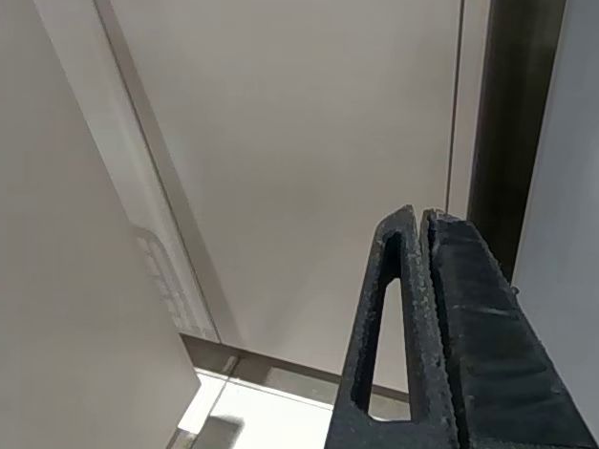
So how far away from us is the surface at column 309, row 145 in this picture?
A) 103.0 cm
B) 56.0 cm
B
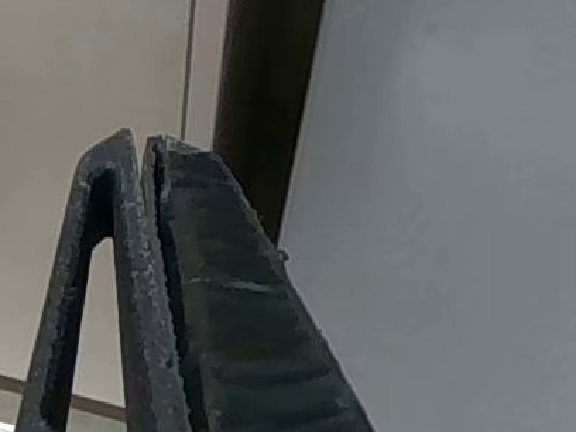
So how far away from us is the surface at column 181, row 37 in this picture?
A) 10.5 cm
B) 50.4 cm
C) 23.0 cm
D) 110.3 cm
B
